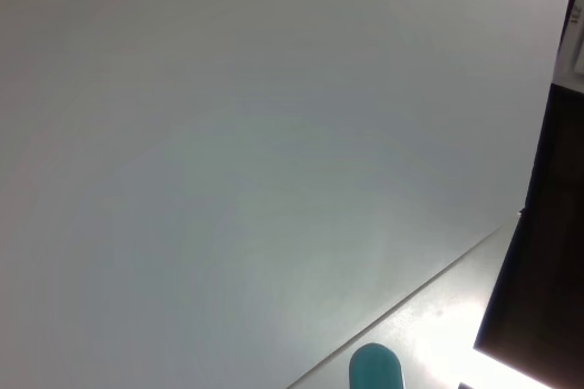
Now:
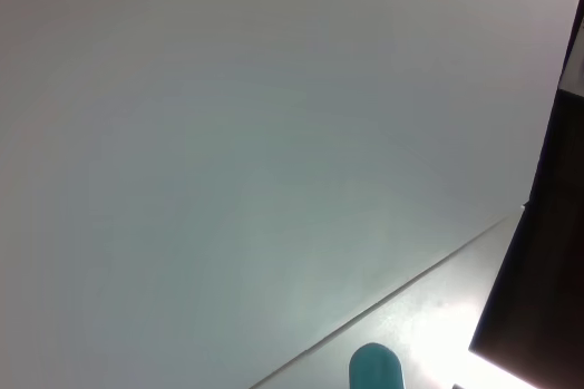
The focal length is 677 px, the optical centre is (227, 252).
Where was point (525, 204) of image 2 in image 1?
[521, 211]
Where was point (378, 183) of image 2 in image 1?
[376, 203]
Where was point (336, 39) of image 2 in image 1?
[329, 70]
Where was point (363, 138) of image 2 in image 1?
[360, 161]
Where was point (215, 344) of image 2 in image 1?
[221, 371]
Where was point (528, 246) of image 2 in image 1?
[526, 241]
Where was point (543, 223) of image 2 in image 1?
[539, 218]
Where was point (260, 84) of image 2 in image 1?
[256, 119]
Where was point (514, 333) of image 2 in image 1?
[514, 328]
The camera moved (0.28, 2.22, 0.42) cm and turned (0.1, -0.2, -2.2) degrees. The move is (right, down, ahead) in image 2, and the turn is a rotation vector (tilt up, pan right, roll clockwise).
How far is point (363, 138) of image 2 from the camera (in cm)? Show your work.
Same point in image 1: (360, 161)
Lens distortion: small
Without the rotation = (360, 161) rotated by (-0.1, 0.2, 2.2) degrees = (366, 167)
Shift in y = 167 - 138 = 29 px
Pixels from centre = 167 - 252 = -85 px
Depth = (focal length · move down - pixels from centre · move ahead) / shift = (677 · 2.22 - (-85) · 0.42) / 29 = (1502.94 - (-35.7)) / 29 = 1538.64 / 29 = 53.1 cm
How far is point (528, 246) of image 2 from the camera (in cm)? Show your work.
Same point in image 1: (526, 241)
Lens distortion: small
Without the rotation = (526, 241) rotated by (-0.1, 0.2, 2.2) degrees = (529, 254)
Shift in y = 254 - 246 = 8 px, too small to triangulate
Estimated depth ≈ 218.9 cm
